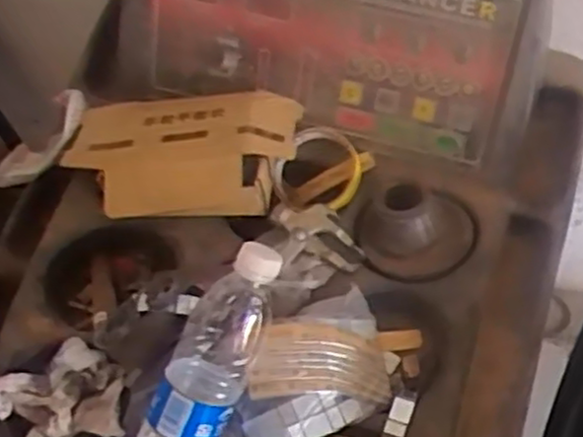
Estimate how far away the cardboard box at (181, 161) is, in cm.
66.0
